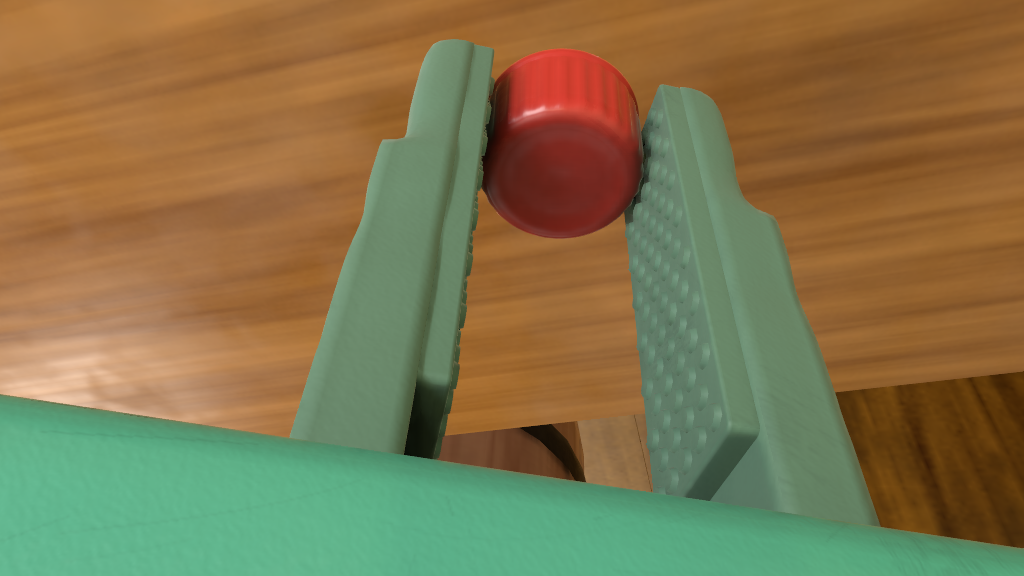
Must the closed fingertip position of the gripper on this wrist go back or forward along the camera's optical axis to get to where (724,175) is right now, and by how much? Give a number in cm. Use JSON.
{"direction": "back", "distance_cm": 3.3}

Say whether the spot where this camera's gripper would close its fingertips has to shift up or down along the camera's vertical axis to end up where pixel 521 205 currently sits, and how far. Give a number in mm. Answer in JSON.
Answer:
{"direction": "down", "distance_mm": 25}

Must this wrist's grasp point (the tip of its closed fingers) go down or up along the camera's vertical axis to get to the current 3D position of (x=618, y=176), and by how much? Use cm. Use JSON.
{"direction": "down", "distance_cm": 2.1}

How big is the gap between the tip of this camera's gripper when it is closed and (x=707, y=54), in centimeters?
9.3

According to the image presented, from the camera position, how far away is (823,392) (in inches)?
3.13

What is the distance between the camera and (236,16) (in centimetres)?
21.4

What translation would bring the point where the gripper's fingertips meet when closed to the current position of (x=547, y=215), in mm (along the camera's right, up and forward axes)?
(-3, -26, -15)

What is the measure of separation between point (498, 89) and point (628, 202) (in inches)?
1.12

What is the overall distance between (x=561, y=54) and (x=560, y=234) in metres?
0.030

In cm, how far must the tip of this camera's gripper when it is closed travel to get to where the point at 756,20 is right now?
9.6

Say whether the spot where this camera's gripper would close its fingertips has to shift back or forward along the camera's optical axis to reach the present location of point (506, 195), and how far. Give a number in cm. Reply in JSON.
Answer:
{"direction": "back", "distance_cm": 1.8}

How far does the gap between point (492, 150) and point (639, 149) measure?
2.3cm

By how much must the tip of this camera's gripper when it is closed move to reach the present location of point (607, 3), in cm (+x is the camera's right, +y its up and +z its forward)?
(1.7, 4.0, 6.6)

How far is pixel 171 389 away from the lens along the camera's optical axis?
13.22 inches

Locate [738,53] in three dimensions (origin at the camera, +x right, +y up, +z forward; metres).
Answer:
(0.065, 0.067, 0.215)

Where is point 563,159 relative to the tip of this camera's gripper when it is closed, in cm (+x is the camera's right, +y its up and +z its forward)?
(-0.1, -1.8, -2.3)

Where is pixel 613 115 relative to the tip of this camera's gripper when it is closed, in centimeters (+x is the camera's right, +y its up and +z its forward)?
(0.6, -1.2, -2.7)

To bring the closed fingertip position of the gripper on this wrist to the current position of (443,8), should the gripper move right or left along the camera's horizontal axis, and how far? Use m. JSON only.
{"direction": "left", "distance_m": 0.029}

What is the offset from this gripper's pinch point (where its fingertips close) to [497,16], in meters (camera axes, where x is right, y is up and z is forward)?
(-0.013, 0.038, 0.070)

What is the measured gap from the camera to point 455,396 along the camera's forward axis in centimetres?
32.9
